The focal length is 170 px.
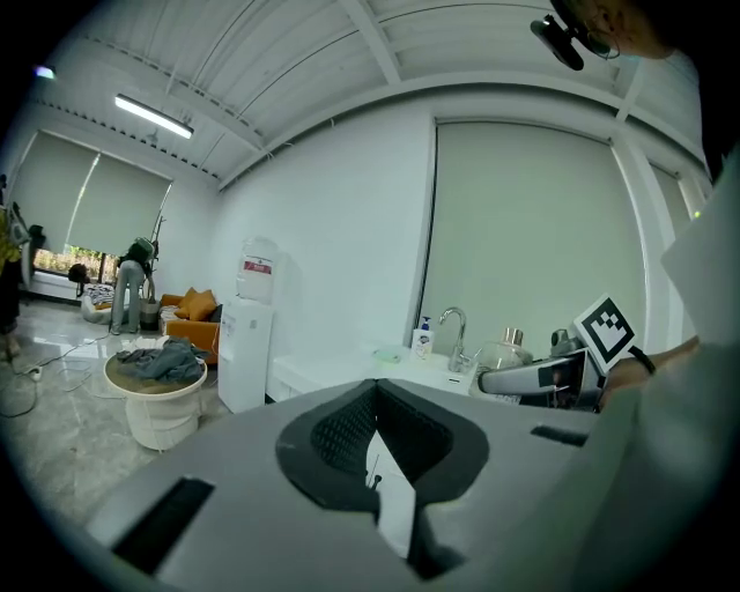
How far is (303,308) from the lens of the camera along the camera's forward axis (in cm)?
113.0

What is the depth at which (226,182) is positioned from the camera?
2.351m

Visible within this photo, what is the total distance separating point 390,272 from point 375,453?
2.500ft

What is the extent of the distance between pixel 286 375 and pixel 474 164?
153.3cm

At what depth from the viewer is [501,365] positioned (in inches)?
6.56

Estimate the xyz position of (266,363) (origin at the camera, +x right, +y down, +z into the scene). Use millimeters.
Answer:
(-830, 542, 1208)

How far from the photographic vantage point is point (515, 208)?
80.0 cm

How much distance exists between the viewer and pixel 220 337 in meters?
1.061

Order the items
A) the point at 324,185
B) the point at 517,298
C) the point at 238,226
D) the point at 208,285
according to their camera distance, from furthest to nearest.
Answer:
the point at 208,285 > the point at 238,226 > the point at 324,185 > the point at 517,298

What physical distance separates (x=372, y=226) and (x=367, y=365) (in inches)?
30.10

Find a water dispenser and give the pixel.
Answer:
(251, 334)

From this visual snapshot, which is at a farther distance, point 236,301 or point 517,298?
point 236,301

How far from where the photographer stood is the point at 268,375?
1222 mm

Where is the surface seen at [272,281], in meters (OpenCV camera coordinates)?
(-0.769, -0.106, 1.244)

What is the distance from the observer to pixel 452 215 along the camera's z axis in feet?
3.145

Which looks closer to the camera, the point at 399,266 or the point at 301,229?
the point at 399,266

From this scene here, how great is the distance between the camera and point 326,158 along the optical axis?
4.281 feet

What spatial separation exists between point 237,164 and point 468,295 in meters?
3.836
